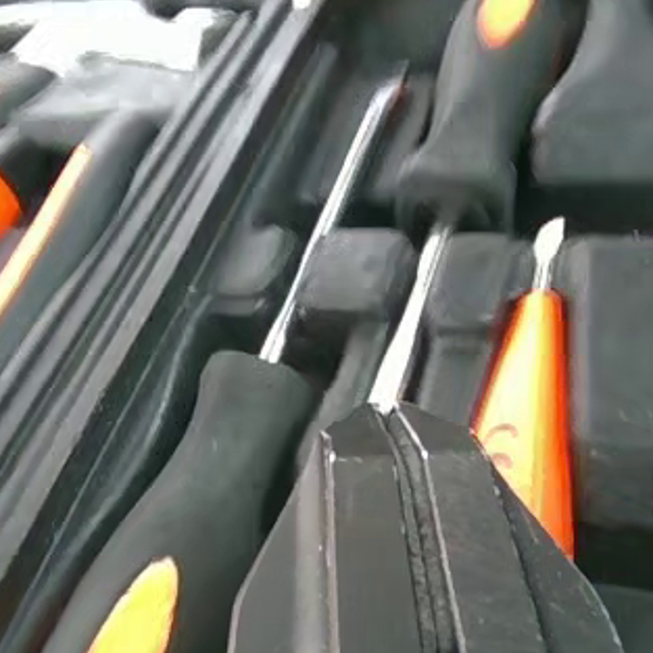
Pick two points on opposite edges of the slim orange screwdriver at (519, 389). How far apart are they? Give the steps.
True span ≈ 1.1 cm
Opposite edges: (485, 391), (567, 388)
Span in the image = √((567 - 485)² + (391 - 388)²) = 82 px
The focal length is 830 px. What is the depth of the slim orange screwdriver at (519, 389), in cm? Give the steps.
Depth = focal length × true span / span in the image = 830 × 1.1 / 82 = 11.1 cm
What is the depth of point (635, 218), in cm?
14.7
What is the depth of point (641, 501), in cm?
10.3
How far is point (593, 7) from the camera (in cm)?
17.4
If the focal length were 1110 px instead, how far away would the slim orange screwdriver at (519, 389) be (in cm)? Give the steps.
Depth = focal length × true span / span in the image = 1110 × 1.1 / 82 = 14.9 cm
